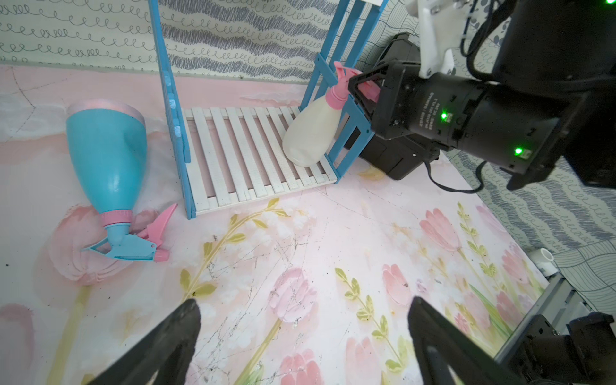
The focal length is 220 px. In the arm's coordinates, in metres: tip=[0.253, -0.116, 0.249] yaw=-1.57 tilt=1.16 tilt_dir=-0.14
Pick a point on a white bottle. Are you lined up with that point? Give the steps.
White bottle: pixel (311, 133)
Where the gripper would land if lowered vertically: (248, 348)
Error right in the image ≈ 0.054 m
Error up in the image ≈ 0.280 m
Image right, in the arm's axes = (cos(yaw), sin(yaw)) = (cos(-1.57), sin(-1.57)) = (0.001, -1.000)
Image up, in the arm's axes = (-sin(yaw), cos(yaw)) = (1.000, 0.001)
Move = error right * image right + error up * image up = 0.054 * (0.001, -1.000) + 0.280 * (1.000, 0.001) = (0.280, -0.054) m
Goal = tip + move = (0.253, -0.116) + (0.280, -0.054) = (0.533, -0.170) m
Length of the move = sqrt(0.280^2 + (-0.054)^2) = 0.285 m
Lined up (within 0.02 m)? 0.285 >= 0.02, so no
